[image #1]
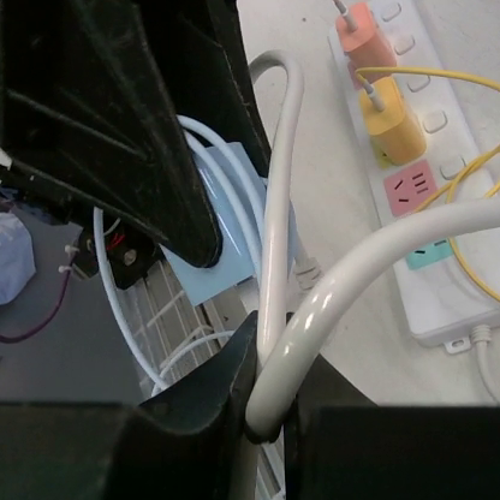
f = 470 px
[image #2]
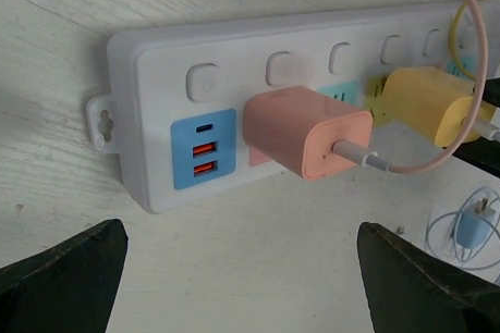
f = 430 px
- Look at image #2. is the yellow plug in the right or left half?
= right
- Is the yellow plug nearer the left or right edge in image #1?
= right
